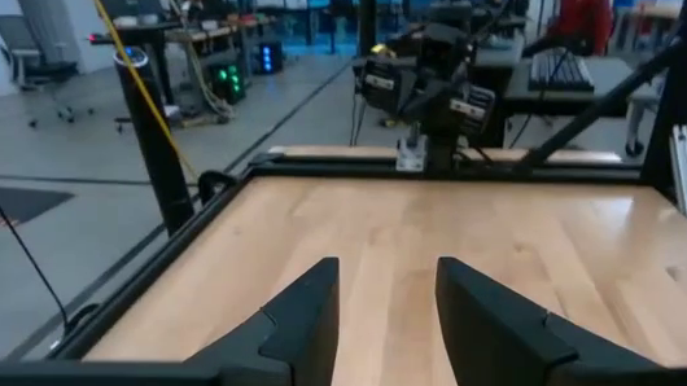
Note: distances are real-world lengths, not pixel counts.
spatial distance pixel (x=672, y=281) to pixel (x=29, y=126): 6098 mm.
pixel (x=29, y=126) or pixel (x=529, y=189) in front: Pixel (x=529, y=189).
distance from camera to pixel (x=672, y=281): 481 mm.
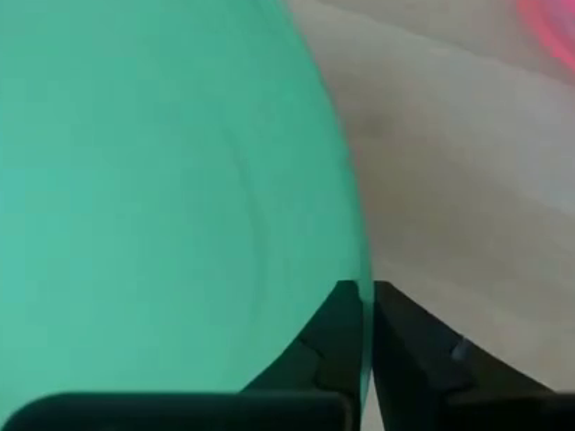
spatial distance pixel (x=519, y=77) to pixel (x=297, y=269): 123 mm.
pixel (x=519, y=77) or pixel (x=297, y=269) in front: Pixel (x=297, y=269).
distance from camera to pixel (x=225, y=106): 132 mm.
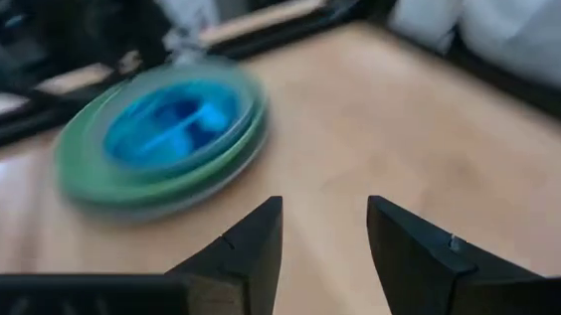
spatial distance pixel (x=174, y=261) to pixel (x=325, y=54): 385 mm.
pixel (x=290, y=93) or pixel (x=174, y=261) in front: Pixel (x=174, y=261).
distance from camera to pixel (x=48, y=26): 257 mm.
